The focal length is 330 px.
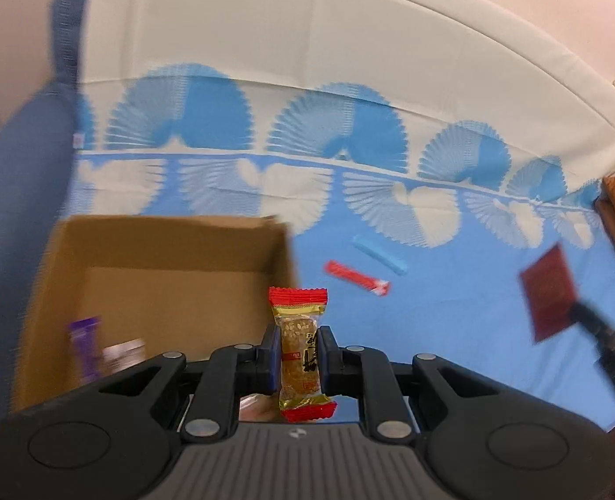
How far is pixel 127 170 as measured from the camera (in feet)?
1.62

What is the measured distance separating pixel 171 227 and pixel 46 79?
1.893ft

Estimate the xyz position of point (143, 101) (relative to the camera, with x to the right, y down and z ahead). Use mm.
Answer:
(-280, -256, 470)

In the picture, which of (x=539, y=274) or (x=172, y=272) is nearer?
(x=539, y=274)

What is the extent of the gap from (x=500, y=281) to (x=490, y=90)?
1.330 feet

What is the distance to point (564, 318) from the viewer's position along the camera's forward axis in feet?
0.75

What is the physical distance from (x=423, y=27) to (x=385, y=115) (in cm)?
20.0

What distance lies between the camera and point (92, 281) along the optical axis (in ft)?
1.24

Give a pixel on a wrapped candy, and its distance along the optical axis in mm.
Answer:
(300, 346), 145 mm

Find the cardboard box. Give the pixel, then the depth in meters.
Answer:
(168,241), 0.380 meters

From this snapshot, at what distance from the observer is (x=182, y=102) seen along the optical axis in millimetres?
486

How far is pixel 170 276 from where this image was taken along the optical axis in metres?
0.42

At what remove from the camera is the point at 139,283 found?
1.307ft

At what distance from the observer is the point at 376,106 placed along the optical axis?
563 mm

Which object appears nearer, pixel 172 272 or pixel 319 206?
pixel 172 272

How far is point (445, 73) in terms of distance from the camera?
53.9 centimetres

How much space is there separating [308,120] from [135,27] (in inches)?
14.20

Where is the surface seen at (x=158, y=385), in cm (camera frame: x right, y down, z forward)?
(-3.8, 3.5, 7.3)

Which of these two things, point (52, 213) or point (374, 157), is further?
point (374, 157)
